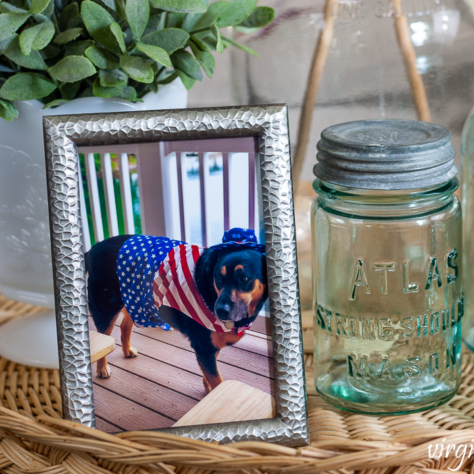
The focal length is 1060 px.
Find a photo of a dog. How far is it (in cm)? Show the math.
Position in the image: (177, 299)
Edges: (87, 288), (266, 295)
Size in pixels = sqrt((266 - 87)**2 + (295 - 288)**2) = 179 px
Real size ~ 9.0 cm
Depth = focal length * real size / size in pixels = 1060 * 9.0 / 179 = 53.3 cm
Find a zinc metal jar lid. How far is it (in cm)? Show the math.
Position in the image: (386, 155)
Edges: (316, 155), (454, 155)
Size in pixels = 454 - 316 = 138 px
Real size ~ 7.0 cm
Depth = focal length * real size / size in pixels = 1060 * 7.0 / 138 = 53.8 cm
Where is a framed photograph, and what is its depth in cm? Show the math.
Position in the image: (178, 273)
Edges: (149, 112), (207, 439)
Size in pixels = sqrt((207 - 149)**2 + (439 - 112)**2) = 332 px
Real size ~ 16.6 cm
Depth = focal length * real size / size in pixels = 1060 * 16.6 / 332 = 53.0 cm
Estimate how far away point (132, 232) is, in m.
0.528
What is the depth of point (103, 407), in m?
0.531
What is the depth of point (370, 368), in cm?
59.0
